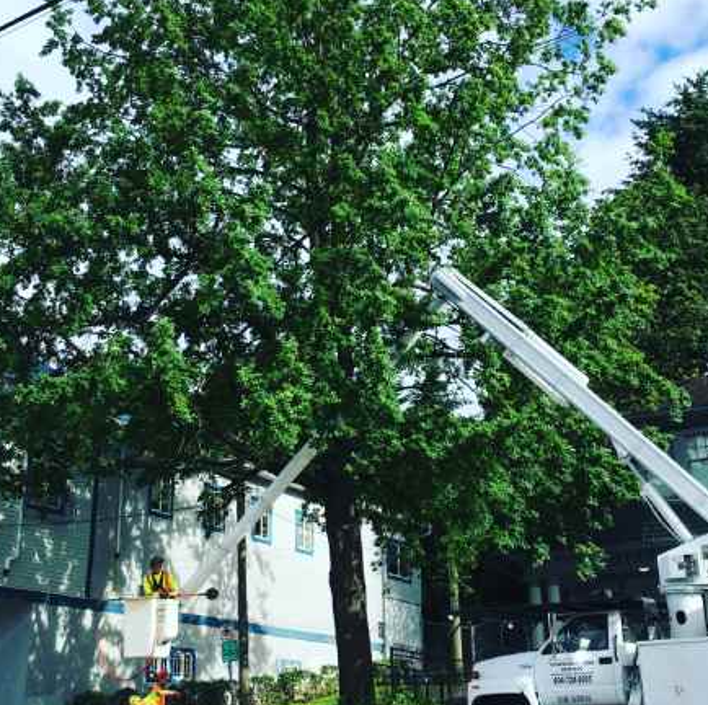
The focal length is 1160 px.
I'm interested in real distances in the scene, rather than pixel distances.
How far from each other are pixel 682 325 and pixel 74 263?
27.0 metres

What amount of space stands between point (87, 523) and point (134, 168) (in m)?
12.5

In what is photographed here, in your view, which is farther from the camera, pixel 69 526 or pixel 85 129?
pixel 69 526

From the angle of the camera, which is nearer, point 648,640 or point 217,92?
point 648,640

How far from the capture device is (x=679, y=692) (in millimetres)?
15024

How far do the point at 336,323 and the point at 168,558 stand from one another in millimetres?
15995

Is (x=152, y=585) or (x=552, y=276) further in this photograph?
(x=552, y=276)

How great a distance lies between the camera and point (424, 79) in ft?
72.4

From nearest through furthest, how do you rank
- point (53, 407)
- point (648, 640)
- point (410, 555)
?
1. point (648, 640)
2. point (53, 407)
3. point (410, 555)

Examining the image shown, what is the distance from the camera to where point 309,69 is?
21.8m

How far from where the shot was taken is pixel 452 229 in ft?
70.1

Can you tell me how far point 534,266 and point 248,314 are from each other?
546 cm

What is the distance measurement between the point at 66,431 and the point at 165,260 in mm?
3780

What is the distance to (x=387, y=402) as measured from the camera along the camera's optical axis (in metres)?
19.2

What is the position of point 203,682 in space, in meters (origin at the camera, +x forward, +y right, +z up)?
(31.05, -4.00, -8.75)

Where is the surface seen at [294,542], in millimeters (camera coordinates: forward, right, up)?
(38673, -1976, -6288)

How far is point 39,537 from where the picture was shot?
29363 mm

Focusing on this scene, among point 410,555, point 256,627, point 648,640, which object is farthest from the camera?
point 256,627

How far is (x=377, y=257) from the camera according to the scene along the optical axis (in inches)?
808

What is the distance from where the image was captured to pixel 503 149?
22594 millimetres

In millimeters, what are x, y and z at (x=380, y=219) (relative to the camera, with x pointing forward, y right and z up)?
(20077, 466, 2308)

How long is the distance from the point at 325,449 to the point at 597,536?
16.8 meters

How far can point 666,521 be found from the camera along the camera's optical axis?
16701 mm
